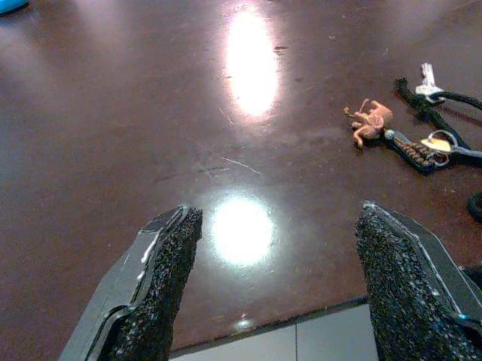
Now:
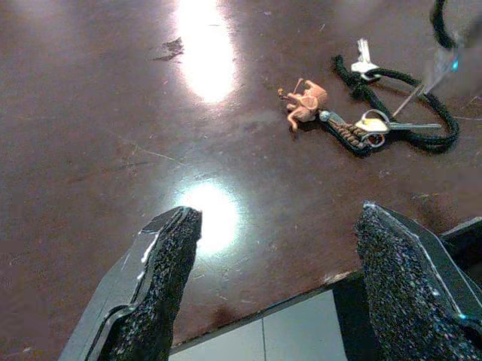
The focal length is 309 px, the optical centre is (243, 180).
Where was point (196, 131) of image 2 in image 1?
[267, 143]
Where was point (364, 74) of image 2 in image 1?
[428, 96]
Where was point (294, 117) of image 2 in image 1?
[359, 134]
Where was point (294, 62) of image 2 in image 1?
[359, 83]
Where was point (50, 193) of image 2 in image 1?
[139, 189]
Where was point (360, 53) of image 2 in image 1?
[424, 77]
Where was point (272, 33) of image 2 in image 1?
[336, 56]
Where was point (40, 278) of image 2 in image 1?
hidden
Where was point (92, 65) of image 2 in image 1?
[172, 81]
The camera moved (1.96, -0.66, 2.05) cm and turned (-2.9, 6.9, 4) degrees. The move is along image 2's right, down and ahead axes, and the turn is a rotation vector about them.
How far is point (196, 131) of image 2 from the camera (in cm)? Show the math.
Same point in image 1: (267, 143)
Lens distortion: small
Without the rotation = (267, 143) rotated by (2.9, -6.9, -4) degrees = (227, 127)
Disparity in x = 227 - 196 = 31 px
Pixels from centre = 227 - 243 = -16 px
Depth = (focal length * move right - pixels from centre * move ahead) / disparity = (309 * 1.96 - (-16) * 2.05) / 31 = (605.64 - (-32.8)) / 31 = 638.44 / 31 = 20.6 cm
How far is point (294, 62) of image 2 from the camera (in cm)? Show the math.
Same point in image 1: (359, 83)
Lens distortion: small
Without the rotation = (359, 83) rotated by (2.9, -6.9, -4) degrees = (313, 63)
Disparity in x = 313 - 294 = 19 px
Pixels from centre = 313 - 243 = 70 px
Depth = (focal length * move right - pixels from centre * move ahead) / disparity = (309 * 1.96 - 70 * 2.05) / 19 = (605.64 - 143.5) / 19 = 462.14 / 19 = 24.3 cm
